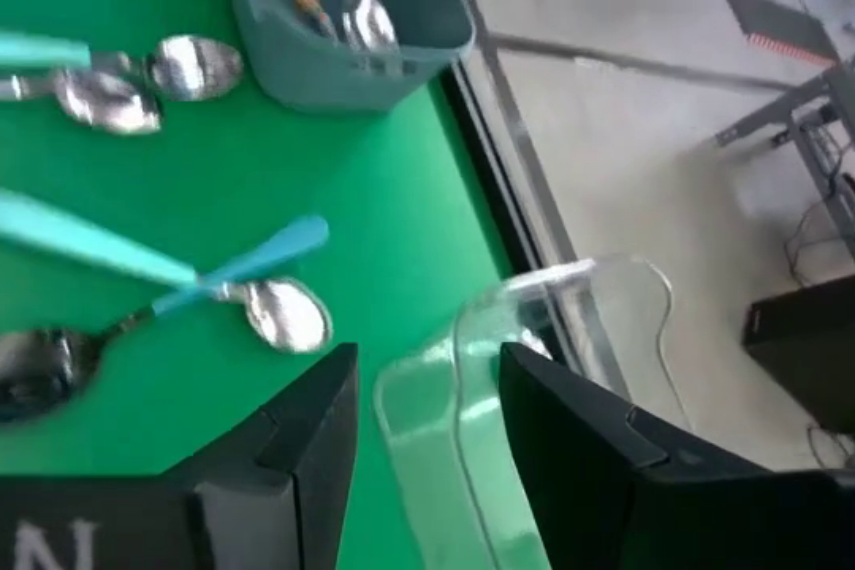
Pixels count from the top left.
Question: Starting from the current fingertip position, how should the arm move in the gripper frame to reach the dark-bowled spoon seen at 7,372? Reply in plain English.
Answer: Getting the fingertips onto the dark-bowled spoon seen at 7,372 requires moving 17.1 cm to the left, 5.5 cm down and 8.9 cm forward.

